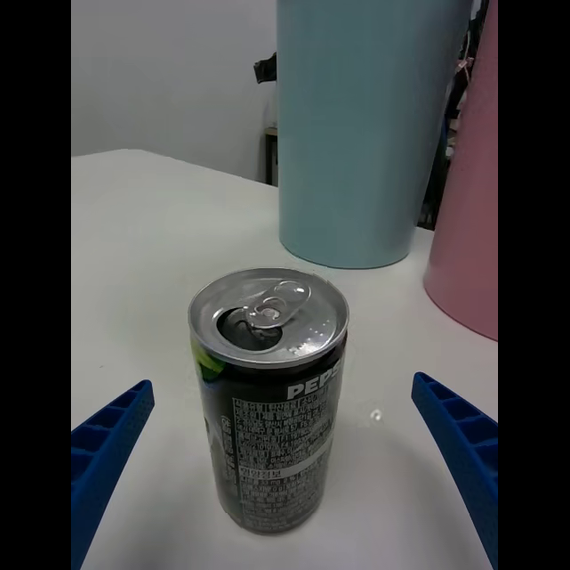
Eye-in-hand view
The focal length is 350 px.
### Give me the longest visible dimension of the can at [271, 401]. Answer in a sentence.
I'd put the can at [271, 401] at 11.3 centimeters.

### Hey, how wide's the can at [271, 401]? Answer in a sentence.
I'd estimate 4.7 centimeters.

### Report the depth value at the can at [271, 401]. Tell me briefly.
Around 10.2 centimeters.

